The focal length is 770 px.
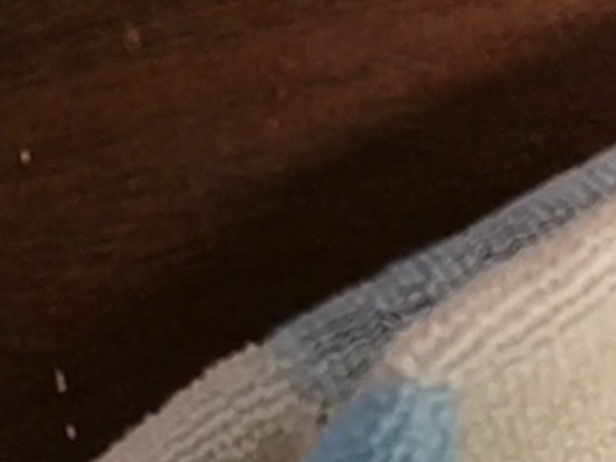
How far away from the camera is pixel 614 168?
0.078 m

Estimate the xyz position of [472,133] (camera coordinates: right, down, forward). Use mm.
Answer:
(19, -11, 86)

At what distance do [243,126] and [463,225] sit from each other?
0.088ft

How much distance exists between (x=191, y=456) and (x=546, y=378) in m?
0.033

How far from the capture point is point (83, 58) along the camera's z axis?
8.1 centimetres

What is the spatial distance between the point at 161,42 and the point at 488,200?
1.60 inches

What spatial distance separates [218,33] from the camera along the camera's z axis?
8.2 cm

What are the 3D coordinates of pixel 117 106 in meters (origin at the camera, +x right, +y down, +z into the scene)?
(-0.021, -0.014, 0.081)

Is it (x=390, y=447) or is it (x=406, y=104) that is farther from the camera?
(x=406, y=104)

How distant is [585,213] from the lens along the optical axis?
0.071 m

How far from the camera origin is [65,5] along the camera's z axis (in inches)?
3.15

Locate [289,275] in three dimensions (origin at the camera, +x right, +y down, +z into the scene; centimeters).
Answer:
(-0.2, 0.5, 8.5)

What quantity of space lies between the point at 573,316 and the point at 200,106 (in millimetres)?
44

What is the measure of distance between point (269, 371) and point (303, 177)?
23 mm

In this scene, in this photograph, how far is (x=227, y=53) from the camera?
3.24 inches

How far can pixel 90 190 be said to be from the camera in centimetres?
8.1

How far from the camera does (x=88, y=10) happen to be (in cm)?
8.0

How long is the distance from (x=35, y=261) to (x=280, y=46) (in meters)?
0.035

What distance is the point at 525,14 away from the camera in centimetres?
8.6

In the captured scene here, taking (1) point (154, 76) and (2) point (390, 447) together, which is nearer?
(2) point (390, 447)
